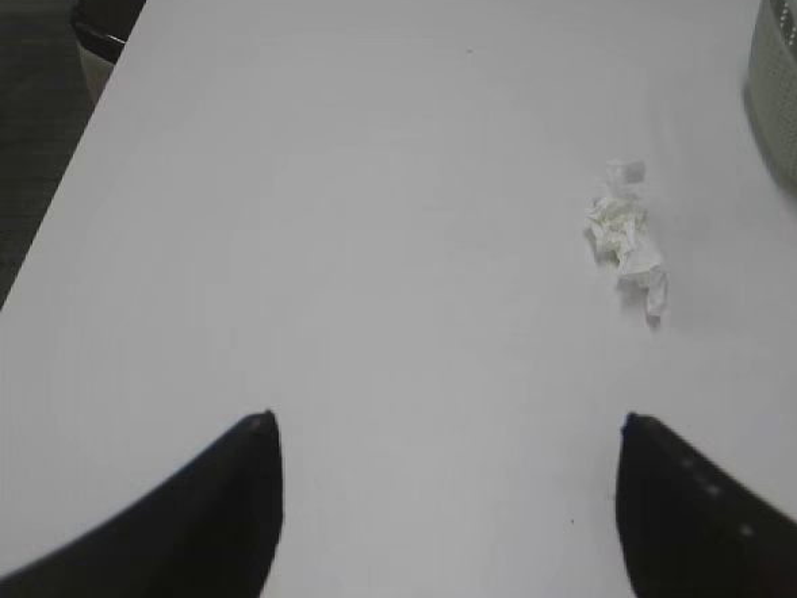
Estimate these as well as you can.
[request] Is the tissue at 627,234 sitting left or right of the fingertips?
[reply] Right
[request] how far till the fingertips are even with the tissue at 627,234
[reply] 27.3 centimeters
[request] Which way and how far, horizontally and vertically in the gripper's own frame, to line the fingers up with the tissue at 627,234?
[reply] Right: 10.7 centimeters / down: 3.5 centimeters
